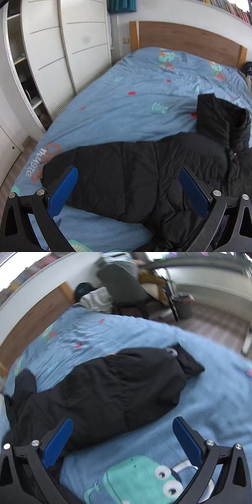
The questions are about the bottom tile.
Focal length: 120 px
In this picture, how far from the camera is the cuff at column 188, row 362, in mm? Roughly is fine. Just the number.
197
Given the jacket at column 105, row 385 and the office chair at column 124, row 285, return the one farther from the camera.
office chair
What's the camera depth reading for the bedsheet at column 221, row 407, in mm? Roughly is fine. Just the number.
130
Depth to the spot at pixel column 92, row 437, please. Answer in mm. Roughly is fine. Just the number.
154
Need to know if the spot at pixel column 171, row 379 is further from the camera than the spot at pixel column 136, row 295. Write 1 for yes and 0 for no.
0
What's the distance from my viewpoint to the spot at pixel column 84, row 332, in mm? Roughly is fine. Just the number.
538
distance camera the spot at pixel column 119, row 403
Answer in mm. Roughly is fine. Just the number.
163
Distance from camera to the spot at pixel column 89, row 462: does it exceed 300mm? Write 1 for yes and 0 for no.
0
